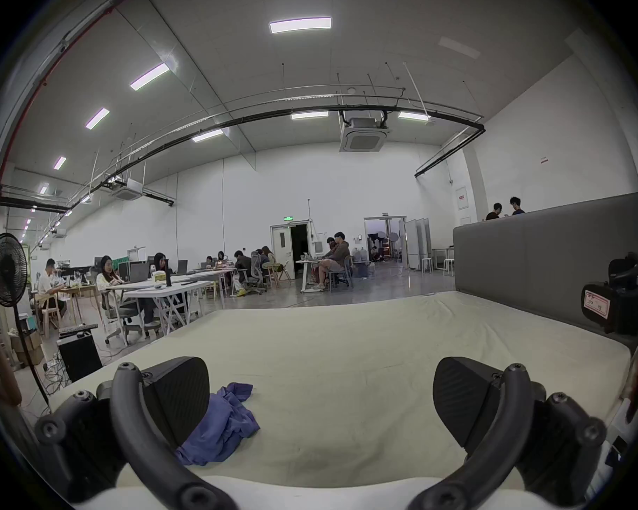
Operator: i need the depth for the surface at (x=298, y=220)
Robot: That's 730.5 cm.
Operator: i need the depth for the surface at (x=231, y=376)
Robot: That's 55.5 cm.
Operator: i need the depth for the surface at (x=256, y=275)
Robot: That's 473.7 cm.
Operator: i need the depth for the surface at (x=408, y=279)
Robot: That's 517.5 cm.
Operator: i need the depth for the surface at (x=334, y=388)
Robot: That's 48.3 cm.
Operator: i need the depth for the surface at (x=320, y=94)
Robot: That's 436.8 cm.
